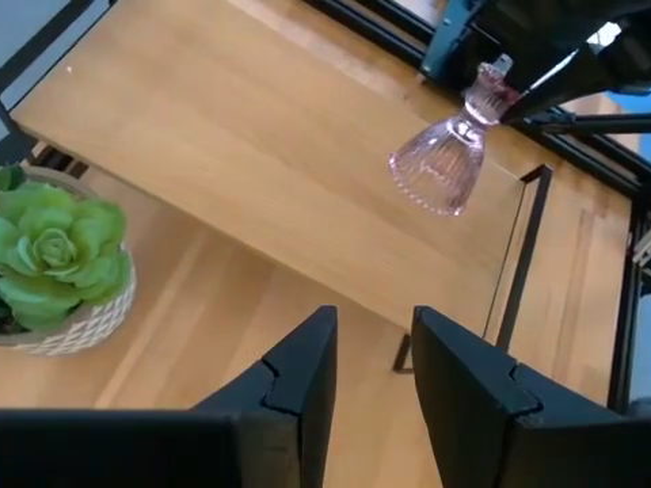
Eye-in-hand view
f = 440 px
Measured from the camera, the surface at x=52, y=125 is 31.7 centimeters away.
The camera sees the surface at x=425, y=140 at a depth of 31.0 centimeters.
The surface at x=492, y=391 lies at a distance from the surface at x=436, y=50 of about 65.2 centimeters.
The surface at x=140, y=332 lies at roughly 42.7 centimeters from the camera.
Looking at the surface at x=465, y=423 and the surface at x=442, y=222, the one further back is the surface at x=442, y=222.
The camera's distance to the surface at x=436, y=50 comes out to 62.8 centimeters.
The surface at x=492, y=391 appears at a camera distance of 6.4 centimeters.
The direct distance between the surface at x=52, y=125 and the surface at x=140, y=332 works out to 20.4 centimeters.
